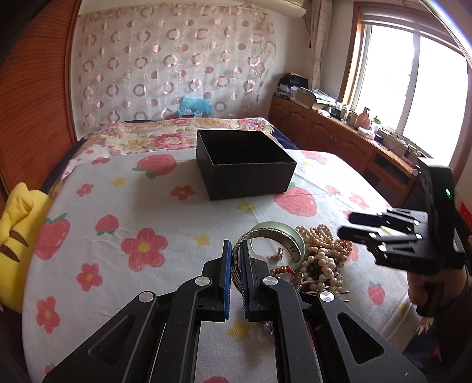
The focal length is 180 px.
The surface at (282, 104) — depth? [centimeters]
About 193.3 cm.
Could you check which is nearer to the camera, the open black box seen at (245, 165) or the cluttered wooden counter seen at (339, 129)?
The open black box.
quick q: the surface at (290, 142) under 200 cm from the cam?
Yes.
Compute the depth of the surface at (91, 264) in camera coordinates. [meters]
About 0.143 m.
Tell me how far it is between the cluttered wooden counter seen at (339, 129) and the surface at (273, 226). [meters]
About 1.484 m.
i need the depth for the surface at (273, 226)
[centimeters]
About 22.0 cm.
